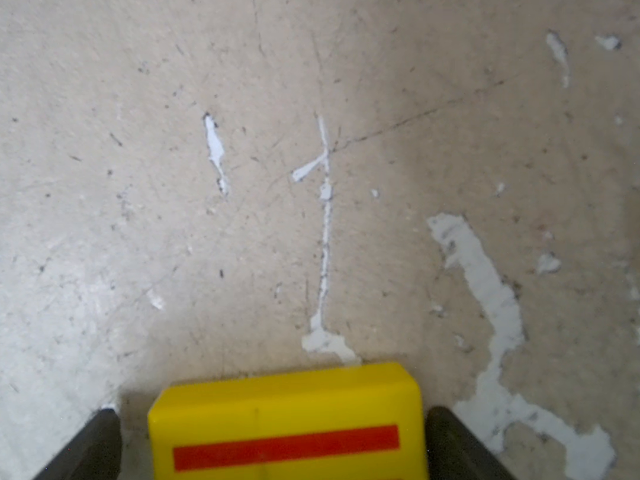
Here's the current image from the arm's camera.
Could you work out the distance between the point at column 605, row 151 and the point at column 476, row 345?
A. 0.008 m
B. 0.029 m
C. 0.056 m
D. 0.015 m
C

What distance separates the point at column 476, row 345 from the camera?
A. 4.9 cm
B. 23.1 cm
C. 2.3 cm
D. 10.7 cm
D

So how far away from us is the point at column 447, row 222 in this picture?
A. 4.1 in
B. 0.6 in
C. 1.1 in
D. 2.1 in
A

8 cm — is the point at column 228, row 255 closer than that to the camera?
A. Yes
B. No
B

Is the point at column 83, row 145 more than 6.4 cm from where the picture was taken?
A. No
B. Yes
B

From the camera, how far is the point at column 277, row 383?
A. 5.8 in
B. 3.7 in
B

